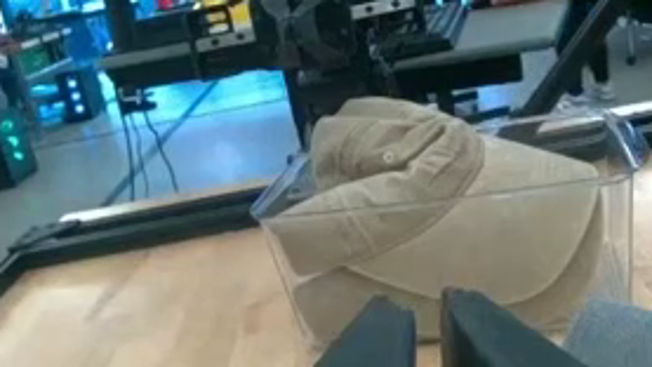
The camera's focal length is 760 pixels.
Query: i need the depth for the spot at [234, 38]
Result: 129.1 cm.
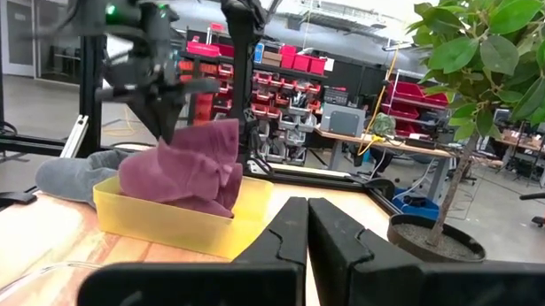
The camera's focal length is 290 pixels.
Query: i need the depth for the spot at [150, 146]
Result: 83.3 cm.
